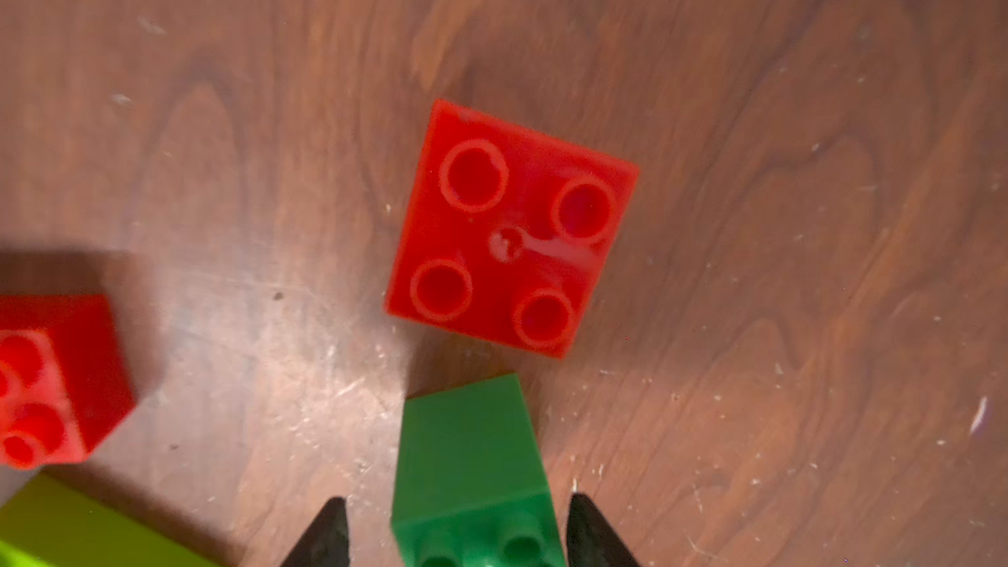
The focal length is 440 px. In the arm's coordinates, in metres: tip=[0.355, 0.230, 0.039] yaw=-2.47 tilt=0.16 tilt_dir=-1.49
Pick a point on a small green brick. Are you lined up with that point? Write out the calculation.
Small green brick: at (467, 444)
Where the gripper would land: (463, 523)
Error right in the image: about 0.001 m
Error up in the image: about 0.014 m
Image right, in the arm's axes = (cos(yaw), sin(yaw)) = (cos(-2.47), sin(-2.47)) = (-0.783, -0.622)
Image up, in the arm's axes = (-sin(yaw), cos(yaw)) = (0.622, -0.783)
Move = error right * image right + error up * image up = 0.001 * (-0.783, -0.622) + 0.014 * (0.622, -0.783) = (0.008, -0.012) m
Target = tip + move = (0.355, 0.230) + (0.008, -0.012) = (0.363, 0.218) m
Distance to move = sqrt(0.008^2 + (-0.012)^2) = 0.014 m
Lined up (within 0.02 m)? 0.014 < 0.02, so yes
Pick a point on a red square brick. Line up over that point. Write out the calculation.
Red square brick: at (510, 229)
Where the gripper would land: (463, 523)
Error right in the image: about 0.006 m
Error up in the image: about 0.062 m
Image right, in the arm's axes = (cos(yaw), sin(yaw)) = (cos(-2.47), sin(-2.47)) = (-0.783, -0.622)
Image up, in the arm's axes = (-sin(yaw), cos(yaw)) = (0.622, -0.783)
Move = error right * image right + error up * image up = 0.006 * (-0.783, -0.622) + 0.062 * (0.622, -0.783) = (0.034, -0.052) m
Target = tip + move = (0.355, 0.230) + (0.034, -0.052) = (0.389, 0.178) m
Distance to move = sqrt(0.034^2 + (-0.052)^2) = 0.062 m
Lined up to begin with (within 0.02 m)? 0.062 >= 0.02, so no
